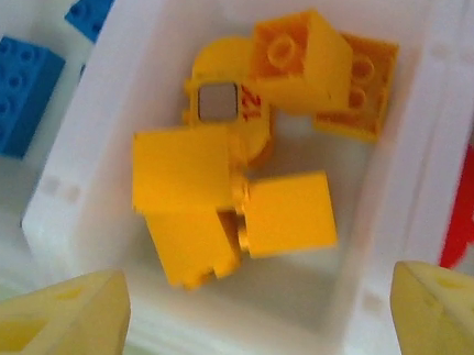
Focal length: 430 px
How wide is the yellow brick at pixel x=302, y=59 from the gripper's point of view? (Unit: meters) About 0.047 meters
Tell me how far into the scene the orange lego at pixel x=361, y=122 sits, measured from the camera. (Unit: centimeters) About 20.5 centimeters
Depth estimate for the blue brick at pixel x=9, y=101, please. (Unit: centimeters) About 23.5 centimeters
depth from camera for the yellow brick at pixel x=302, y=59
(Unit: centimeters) About 17.8 centimeters
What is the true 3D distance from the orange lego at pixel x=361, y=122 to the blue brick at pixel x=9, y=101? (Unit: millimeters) About 189 millimeters
